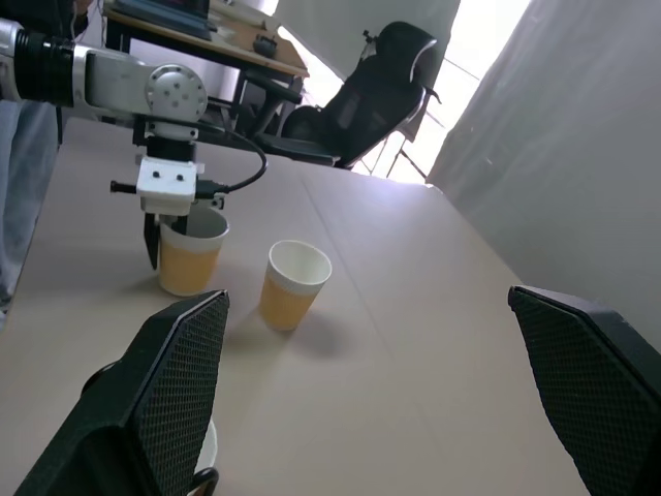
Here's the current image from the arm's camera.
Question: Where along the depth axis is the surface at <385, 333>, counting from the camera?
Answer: 523 millimetres.

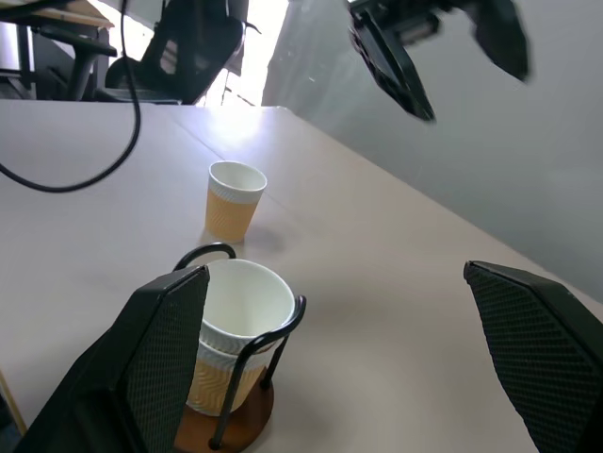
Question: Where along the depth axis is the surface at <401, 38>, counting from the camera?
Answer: 231 millimetres.

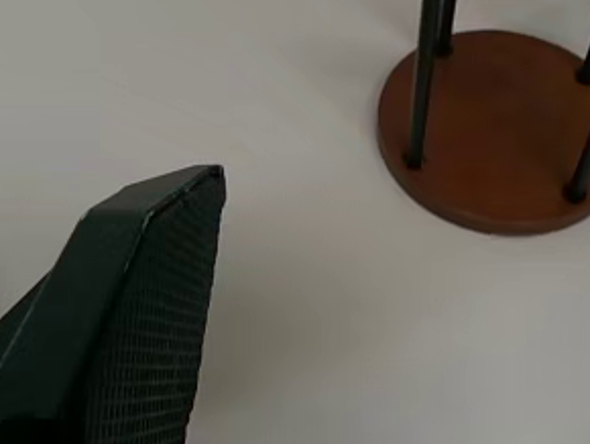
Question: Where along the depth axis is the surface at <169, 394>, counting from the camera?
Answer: 84 millimetres.

